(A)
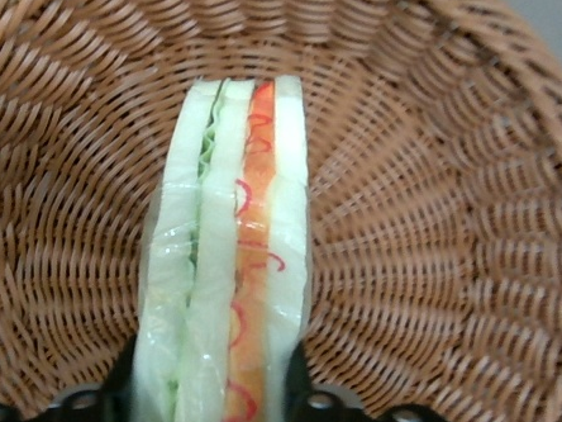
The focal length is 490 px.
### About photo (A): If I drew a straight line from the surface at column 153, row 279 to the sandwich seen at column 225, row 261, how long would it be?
2.1 cm.

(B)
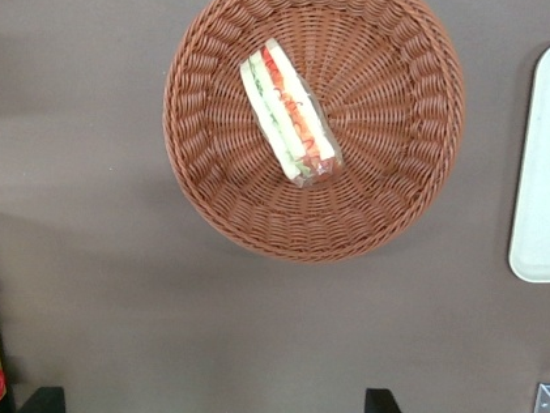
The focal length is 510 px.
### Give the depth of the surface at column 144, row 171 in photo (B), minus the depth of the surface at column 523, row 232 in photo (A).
36.2 cm.

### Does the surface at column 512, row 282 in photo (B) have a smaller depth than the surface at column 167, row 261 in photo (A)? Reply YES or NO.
NO.

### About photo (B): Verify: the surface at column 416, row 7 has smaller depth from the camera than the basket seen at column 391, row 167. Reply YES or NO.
YES.

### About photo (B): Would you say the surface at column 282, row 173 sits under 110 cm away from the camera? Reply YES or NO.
YES.

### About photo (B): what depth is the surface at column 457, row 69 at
48.0 cm.

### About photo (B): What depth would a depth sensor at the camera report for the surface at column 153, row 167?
57.6 cm.

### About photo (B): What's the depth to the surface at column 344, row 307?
61.7 cm.

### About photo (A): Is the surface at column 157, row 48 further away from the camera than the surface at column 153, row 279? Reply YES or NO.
YES.

